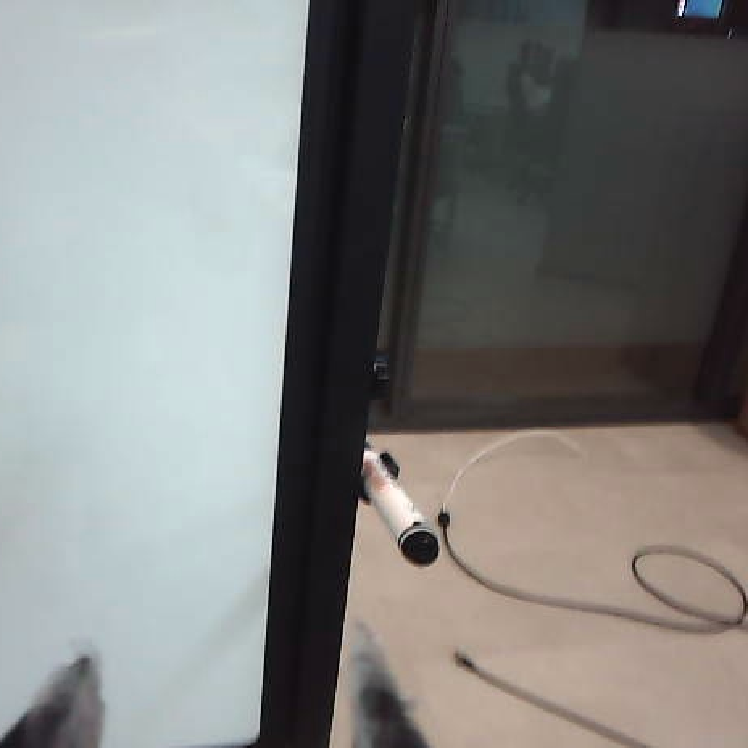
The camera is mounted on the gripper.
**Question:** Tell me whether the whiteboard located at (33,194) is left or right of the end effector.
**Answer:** That's left.

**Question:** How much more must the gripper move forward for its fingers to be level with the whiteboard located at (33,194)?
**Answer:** The whiteboard located at (33,194) is 200 millimeters ahead.

